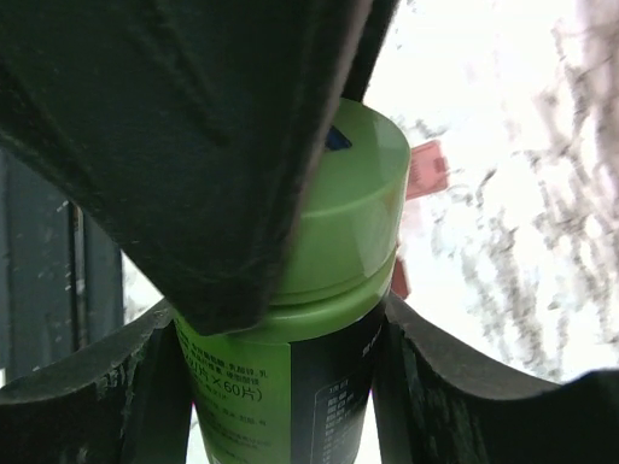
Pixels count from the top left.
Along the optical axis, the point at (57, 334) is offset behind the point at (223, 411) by 207 mm.
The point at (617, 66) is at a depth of 306 mm.
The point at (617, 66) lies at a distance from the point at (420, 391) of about 318 mm.
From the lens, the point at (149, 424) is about 92 mm away.
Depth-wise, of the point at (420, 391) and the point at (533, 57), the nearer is the point at (420, 391).
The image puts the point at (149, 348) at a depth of 94 mm.
